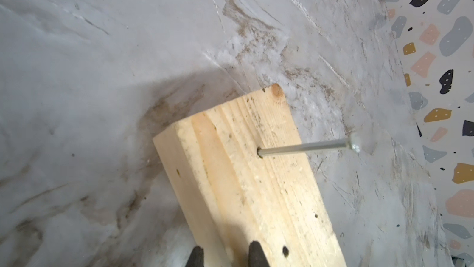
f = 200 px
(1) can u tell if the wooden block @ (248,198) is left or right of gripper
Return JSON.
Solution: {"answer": "right"}
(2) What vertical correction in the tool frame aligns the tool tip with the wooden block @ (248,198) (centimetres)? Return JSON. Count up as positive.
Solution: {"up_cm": 2.0}
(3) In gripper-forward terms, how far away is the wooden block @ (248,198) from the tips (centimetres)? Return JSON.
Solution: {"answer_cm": 1.5}
